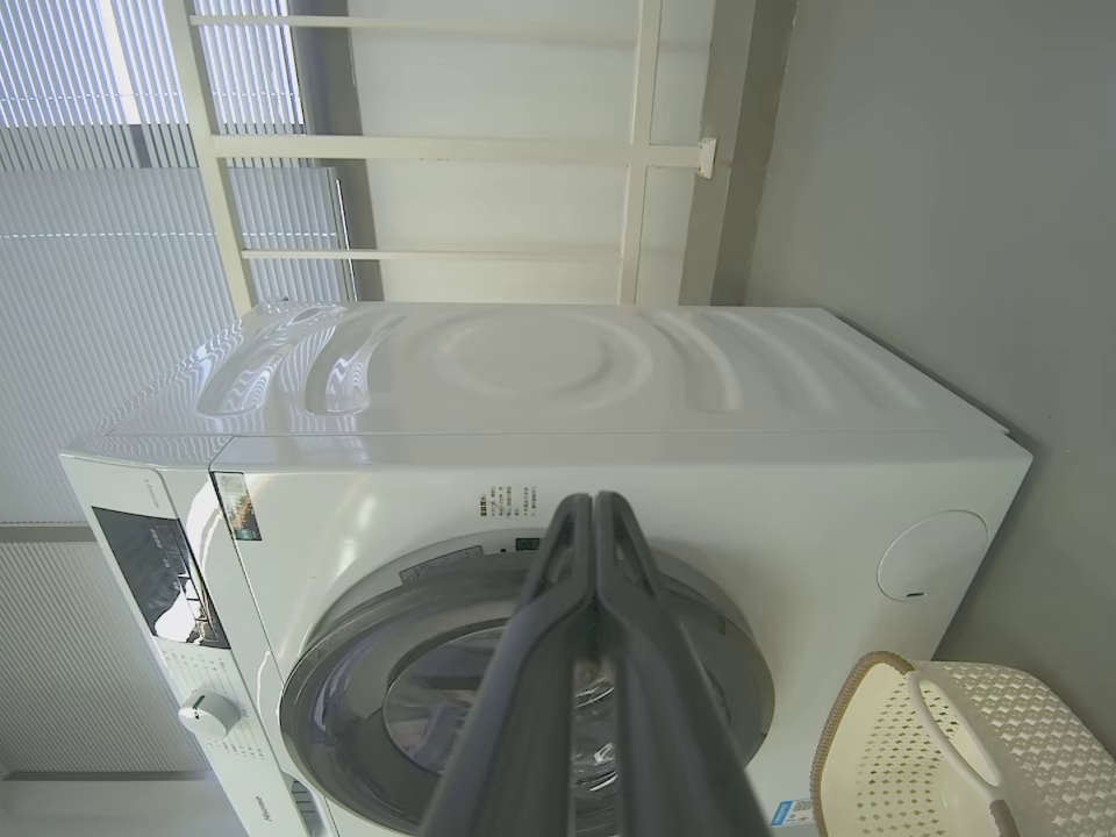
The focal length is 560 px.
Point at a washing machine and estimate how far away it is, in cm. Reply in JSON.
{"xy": [326, 480], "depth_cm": 42.1}
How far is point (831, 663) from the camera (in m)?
0.564
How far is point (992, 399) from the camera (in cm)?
53.2
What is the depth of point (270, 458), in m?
0.426
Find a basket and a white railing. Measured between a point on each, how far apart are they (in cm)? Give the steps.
Basket: pixel (935, 782), depth: about 57.7 cm
White railing: pixel (636, 155), depth: about 101.5 cm
Offset across the image: about 90.0 cm
Depth offset = 101.5 - 57.7 = 43.8 cm
Total distance = sqrt(offset across the image^2 + depth offset^2) = sqrt(90.0^2 + 43.8^2) = 100.1 cm
